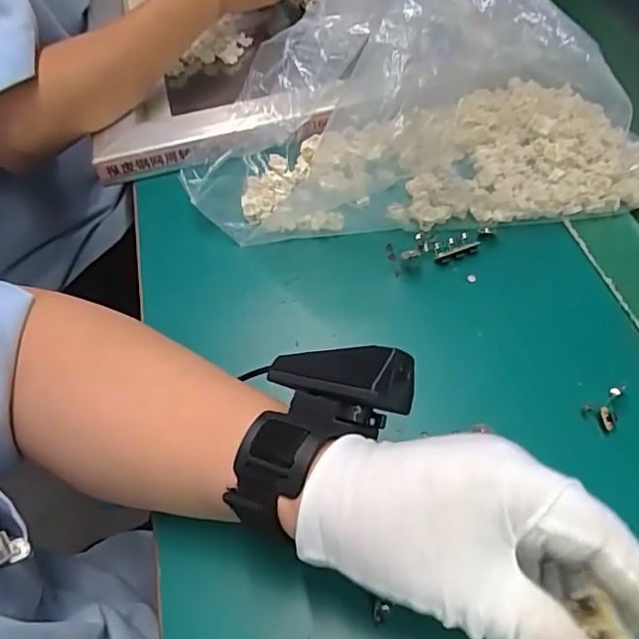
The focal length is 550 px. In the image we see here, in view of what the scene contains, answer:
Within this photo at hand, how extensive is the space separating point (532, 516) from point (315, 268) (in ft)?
0.846

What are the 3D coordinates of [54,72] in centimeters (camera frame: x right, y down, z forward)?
(-19.5, -18.2, 42.2)

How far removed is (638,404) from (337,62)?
31.4cm

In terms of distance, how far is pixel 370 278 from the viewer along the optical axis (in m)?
0.385

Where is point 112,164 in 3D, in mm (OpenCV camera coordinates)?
(-164, -123, 449)

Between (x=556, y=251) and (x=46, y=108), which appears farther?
(x=46, y=108)

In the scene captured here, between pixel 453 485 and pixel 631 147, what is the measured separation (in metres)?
0.348

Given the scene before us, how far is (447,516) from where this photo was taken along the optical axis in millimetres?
177

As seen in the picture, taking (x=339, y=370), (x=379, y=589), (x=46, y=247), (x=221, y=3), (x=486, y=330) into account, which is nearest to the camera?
(x=379, y=589)

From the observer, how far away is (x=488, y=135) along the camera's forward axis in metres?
0.443

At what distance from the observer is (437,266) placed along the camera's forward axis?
38.0 cm

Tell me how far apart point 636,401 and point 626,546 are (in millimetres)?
164

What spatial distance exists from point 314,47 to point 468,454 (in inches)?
14.00

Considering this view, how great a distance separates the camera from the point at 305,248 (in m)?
0.404

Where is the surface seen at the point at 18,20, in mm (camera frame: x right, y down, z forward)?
(-210, -209, 403)

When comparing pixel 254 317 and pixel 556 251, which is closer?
pixel 556 251

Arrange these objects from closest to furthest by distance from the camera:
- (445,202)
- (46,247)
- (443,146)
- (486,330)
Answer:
1. (486,330)
2. (445,202)
3. (443,146)
4. (46,247)

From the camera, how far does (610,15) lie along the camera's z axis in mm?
658

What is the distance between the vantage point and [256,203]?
1.360ft

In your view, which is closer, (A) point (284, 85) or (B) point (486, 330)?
(B) point (486, 330)

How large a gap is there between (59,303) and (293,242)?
0.162 metres

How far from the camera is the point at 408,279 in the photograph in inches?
14.94

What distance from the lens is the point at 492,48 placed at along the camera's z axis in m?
0.432
